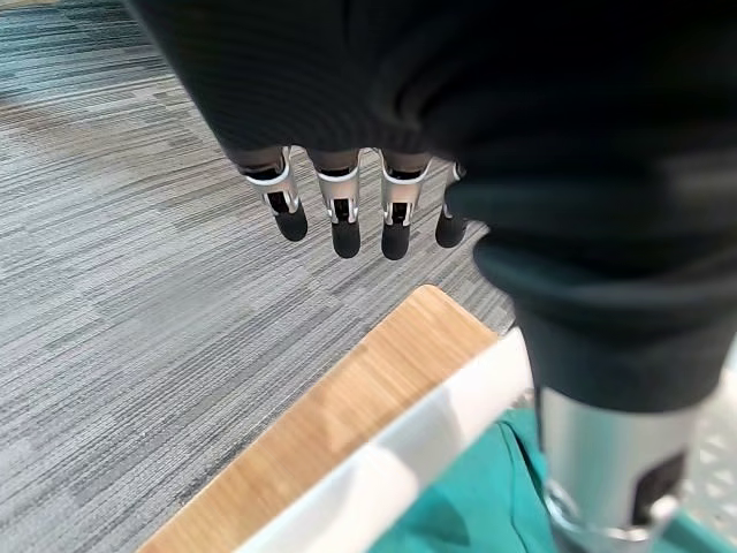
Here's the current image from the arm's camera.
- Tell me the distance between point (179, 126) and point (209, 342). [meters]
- roughly 0.612 meters
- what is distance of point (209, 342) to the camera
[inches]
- roughly 24.7 inches
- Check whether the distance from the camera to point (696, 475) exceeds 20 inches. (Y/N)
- N
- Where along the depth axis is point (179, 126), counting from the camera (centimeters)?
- roughly 90.0 centimeters
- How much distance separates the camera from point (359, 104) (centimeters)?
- roughly 6.6 centimeters
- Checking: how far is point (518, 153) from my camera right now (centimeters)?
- roughly 5.0 centimeters
